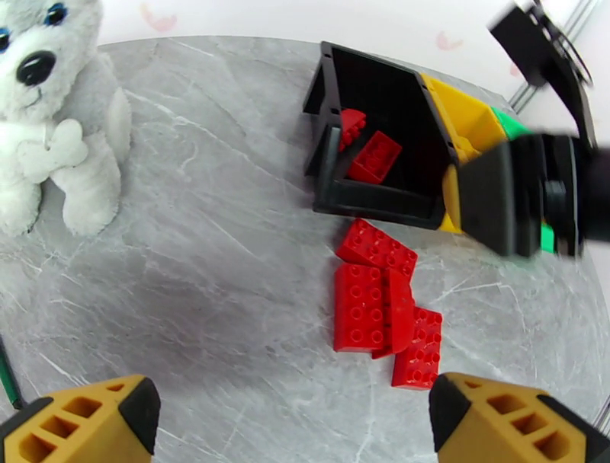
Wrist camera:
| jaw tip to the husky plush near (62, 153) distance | 19 cm |
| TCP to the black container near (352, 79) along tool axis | 30 cm |
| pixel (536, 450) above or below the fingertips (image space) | Below |
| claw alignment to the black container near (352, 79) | Right by 6 cm / up by 9 cm |
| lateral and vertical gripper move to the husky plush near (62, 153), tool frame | Left by 15 cm / up by 6 cm |
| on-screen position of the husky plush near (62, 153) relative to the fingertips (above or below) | Above |
